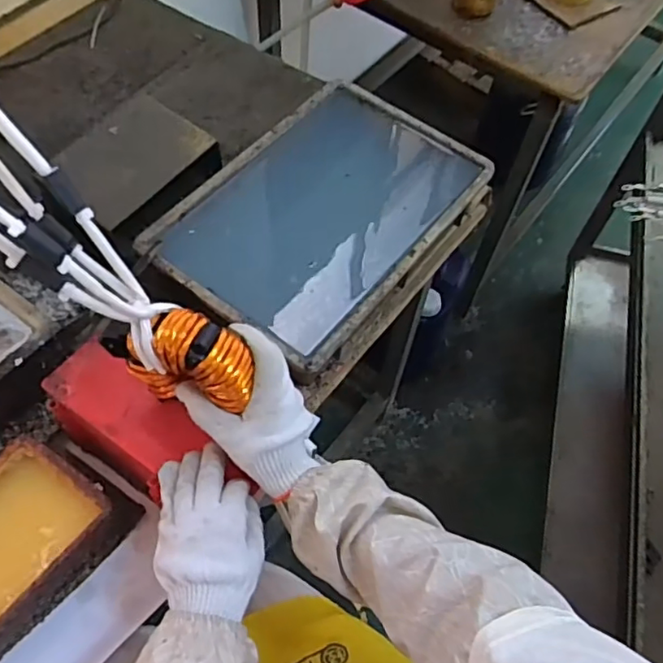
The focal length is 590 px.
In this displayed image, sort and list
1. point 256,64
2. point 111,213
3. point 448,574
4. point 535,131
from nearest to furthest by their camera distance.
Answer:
point 448,574 < point 111,213 < point 256,64 < point 535,131

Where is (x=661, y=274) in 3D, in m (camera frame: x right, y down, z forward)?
(0.696, -0.114, 1.265)

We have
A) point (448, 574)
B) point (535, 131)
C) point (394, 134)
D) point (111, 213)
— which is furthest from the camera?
point (535, 131)

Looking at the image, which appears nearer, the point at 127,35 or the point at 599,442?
the point at 127,35

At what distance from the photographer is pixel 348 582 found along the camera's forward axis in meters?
0.483

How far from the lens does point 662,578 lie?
0.885m

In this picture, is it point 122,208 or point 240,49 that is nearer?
point 122,208

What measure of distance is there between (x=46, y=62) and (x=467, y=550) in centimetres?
107.4

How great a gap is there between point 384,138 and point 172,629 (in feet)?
2.372

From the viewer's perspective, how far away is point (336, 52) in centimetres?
205.2

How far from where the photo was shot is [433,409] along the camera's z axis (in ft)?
5.297

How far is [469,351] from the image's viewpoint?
173.7 centimetres

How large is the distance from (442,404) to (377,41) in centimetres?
122.5

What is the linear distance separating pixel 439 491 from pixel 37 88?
1.205m

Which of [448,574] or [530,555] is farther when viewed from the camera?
[530,555]

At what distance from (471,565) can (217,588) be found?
0.204 metres

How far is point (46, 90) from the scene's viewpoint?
1.071 meters

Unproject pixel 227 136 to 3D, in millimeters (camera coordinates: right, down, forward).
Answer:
(-165, -302, 991)

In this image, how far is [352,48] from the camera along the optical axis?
205.5 cm

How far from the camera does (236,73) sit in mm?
1078

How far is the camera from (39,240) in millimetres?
420

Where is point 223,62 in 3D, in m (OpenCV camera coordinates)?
(-0.185, -0.457, 1.095)

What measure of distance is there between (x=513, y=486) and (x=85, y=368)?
1114mm
